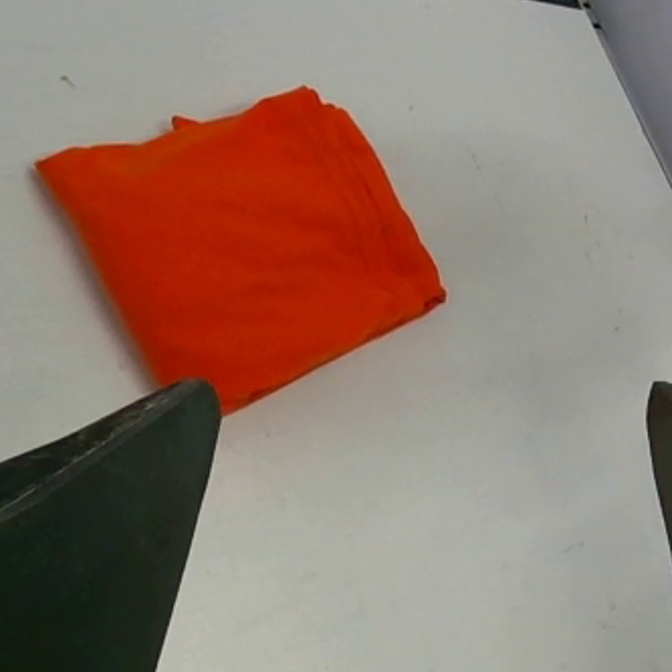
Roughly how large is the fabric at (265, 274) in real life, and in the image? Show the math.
Physical size ≈ 17.0 cm
Edge pixels: (186, 120), (313, 367)
Apparent size = √((313 − 186)² + (367 − 120)²) = 278 px
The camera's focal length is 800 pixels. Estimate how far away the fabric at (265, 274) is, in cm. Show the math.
Depth = focal length × physical size ÷ apparent size = 800 × 17.0 ÷ 278 = 48.9 cm
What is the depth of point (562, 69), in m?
0.813
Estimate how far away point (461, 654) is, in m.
0.475
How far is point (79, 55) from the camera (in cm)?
48.2
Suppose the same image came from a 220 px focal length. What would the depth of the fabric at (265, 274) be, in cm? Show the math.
Depth = focal length × physical size ÷ apparent size = 220 × 17.0 ÷ 278 = 13.5 cm
